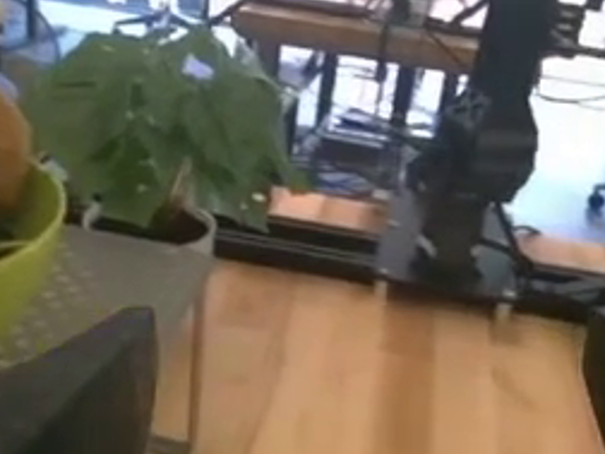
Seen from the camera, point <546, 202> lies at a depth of 2945 millimetres.
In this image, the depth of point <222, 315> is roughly 631 millimetres.
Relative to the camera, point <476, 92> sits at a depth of 625 millimetres.
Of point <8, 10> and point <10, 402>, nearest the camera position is point <10, 402>.
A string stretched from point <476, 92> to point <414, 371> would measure 228 millimetres.
